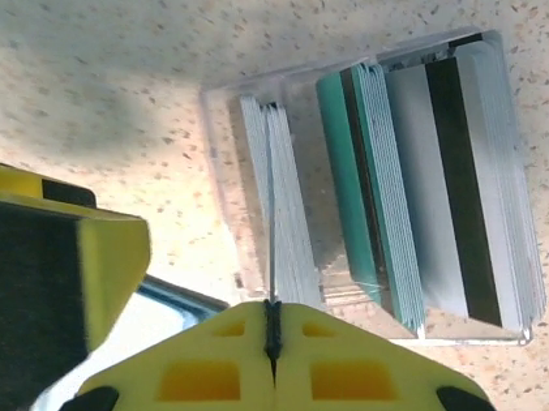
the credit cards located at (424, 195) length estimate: 0.087 m
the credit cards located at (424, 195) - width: 0.036 m
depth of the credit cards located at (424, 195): 0.168 m
